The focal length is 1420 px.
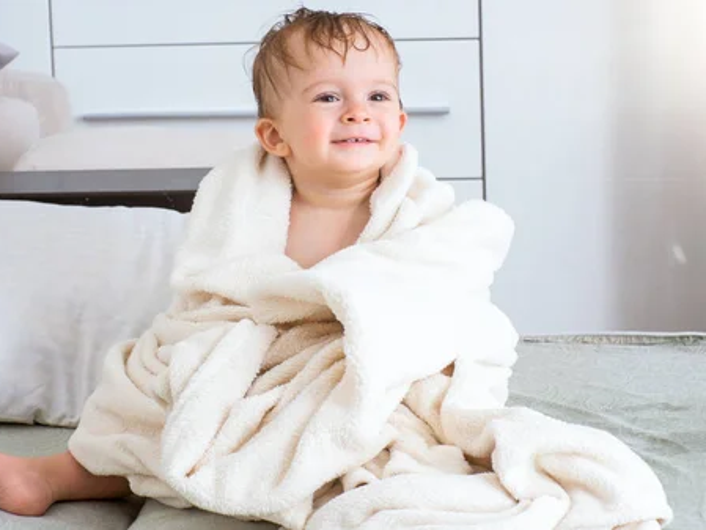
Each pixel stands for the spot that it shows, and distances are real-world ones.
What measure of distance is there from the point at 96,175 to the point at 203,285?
0.90 meters

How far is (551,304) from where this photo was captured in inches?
134

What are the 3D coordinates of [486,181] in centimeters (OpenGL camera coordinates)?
(32, 20, -338)

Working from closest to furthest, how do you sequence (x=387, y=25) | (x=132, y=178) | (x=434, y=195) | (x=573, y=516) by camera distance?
(x=573, y=516) < (x=434, y=195) < (x=132, y=178) < (x=387, y=25)

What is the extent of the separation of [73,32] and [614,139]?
4.28 feet

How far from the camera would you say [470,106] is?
3.35m

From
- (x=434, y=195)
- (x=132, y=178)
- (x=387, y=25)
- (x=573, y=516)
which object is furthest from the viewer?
(x=387, y=25)

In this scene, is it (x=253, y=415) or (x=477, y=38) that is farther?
(x=477, y=38)

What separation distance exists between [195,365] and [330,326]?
0.15 m

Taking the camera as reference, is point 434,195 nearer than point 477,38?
Yes

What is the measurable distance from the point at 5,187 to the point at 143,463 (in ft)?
3.32

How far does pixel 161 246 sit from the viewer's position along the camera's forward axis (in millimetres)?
1919

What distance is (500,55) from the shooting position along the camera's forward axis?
3.35m

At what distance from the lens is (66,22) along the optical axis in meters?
3.35

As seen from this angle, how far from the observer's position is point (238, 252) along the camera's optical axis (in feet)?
5.14

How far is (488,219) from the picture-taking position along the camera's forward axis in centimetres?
156

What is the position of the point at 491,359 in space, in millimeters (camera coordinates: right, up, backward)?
(144, -98, -1479)

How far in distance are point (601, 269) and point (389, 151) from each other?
1911 millimetres

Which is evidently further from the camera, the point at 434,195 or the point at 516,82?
the point at 516,82

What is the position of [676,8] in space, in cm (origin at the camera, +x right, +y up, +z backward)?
(76, 60, -333)

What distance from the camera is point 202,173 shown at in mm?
2366

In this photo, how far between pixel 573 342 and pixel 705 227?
1408 millimetres

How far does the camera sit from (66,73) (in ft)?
11.0
